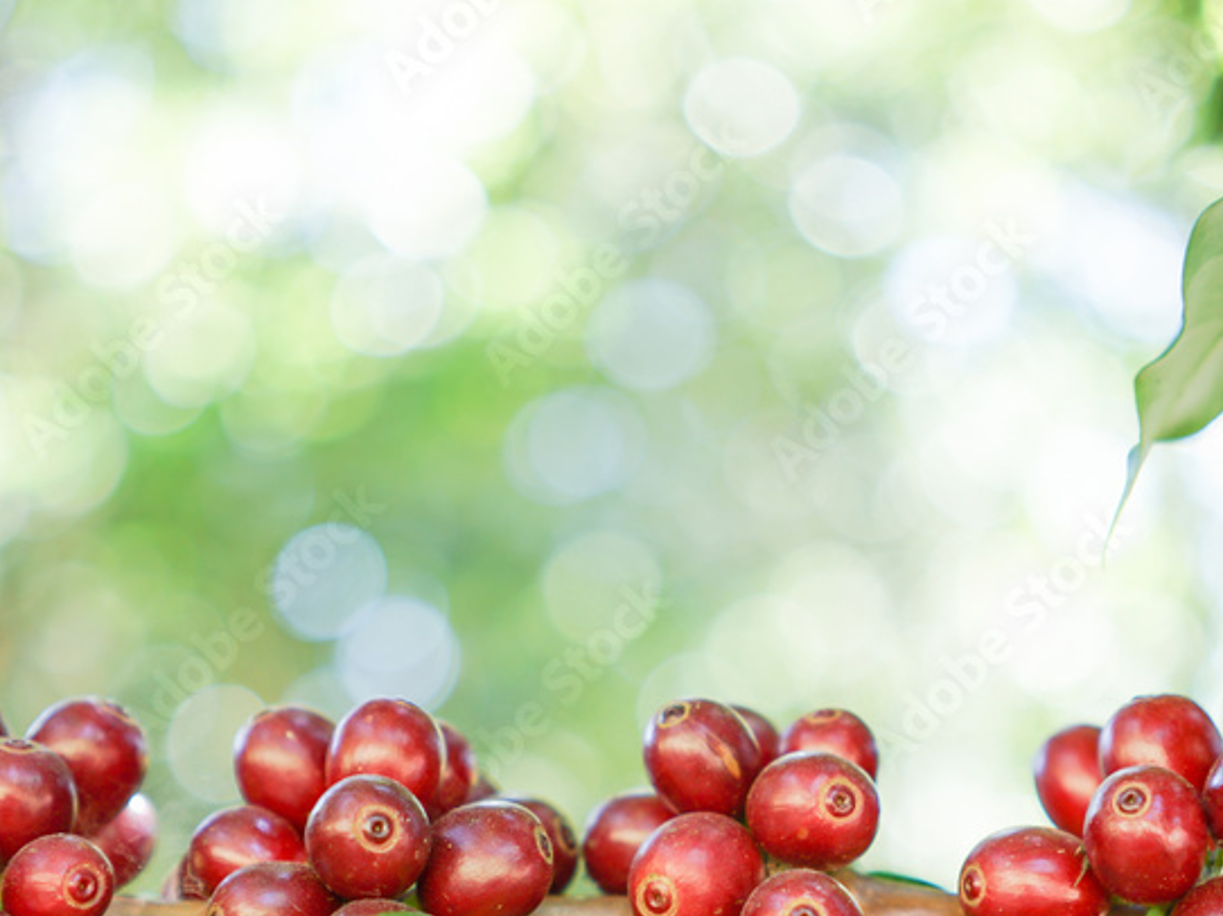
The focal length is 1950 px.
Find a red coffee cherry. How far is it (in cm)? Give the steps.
Location: (1032, 887)
Edges: (960, 876), (1106, 903)
Apparent span = sqrt((1106 - 960)^2 + (903 - 876)^2) = 148 px
True span: about 1.5 cm
Depth = focal length * true span / apparent span = 1950 * 1.5 / 148 = 19.8 cm
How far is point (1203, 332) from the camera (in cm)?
20.2
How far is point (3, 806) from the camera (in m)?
0.196
